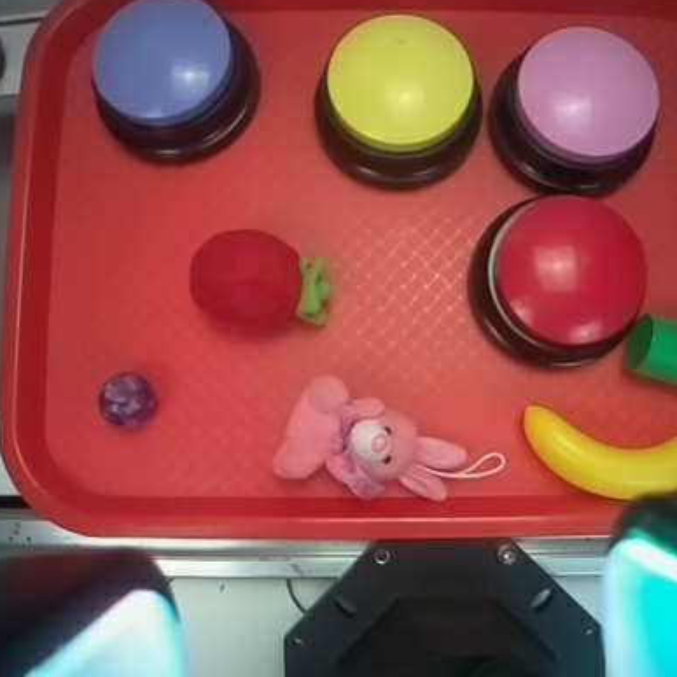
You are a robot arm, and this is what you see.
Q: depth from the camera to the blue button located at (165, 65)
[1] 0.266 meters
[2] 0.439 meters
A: [1]
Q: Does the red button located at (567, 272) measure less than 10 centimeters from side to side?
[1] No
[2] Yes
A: [2]
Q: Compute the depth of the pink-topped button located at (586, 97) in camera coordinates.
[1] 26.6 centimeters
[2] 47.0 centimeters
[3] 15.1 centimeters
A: [1]
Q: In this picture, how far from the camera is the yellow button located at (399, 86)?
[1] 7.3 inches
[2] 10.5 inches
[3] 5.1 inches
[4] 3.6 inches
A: [2]
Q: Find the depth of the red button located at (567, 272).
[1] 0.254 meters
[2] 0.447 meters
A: [1]
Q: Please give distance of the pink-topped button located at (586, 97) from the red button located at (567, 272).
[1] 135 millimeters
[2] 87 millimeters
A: [2]
